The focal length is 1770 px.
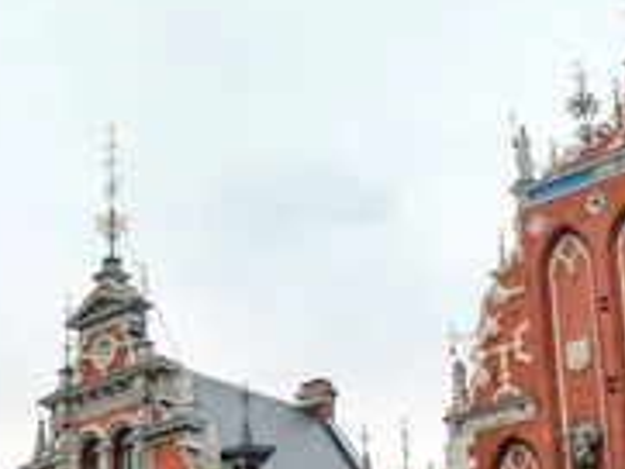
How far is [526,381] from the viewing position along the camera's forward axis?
36.4m

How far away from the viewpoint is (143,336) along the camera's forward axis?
3742 cm

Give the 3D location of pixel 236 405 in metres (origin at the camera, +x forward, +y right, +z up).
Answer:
(39.15, -1.68, -3.79)

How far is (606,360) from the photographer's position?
35.3m

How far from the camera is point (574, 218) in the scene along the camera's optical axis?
36.7 metres

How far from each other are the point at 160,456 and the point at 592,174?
10.5m

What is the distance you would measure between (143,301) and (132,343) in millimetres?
1047

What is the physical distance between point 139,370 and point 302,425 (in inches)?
232

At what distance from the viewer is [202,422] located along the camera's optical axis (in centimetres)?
3564

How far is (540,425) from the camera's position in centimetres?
3579

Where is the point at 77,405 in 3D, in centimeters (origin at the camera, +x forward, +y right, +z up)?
(3786, -505, -368)

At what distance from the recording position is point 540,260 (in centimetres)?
3698

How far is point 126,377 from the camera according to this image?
121ft

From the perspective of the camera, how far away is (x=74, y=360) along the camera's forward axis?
38.6m

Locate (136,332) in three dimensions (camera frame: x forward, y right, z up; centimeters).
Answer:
(3738, -373, -208)
